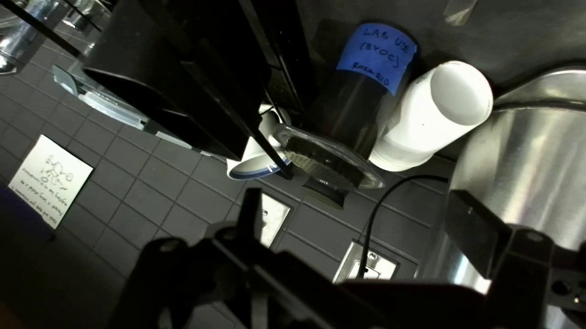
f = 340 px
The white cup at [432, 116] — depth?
Around 260 millimeters.

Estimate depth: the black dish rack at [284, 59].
Around 316 millimeters.

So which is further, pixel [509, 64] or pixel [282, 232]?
Pixel [282, 232].

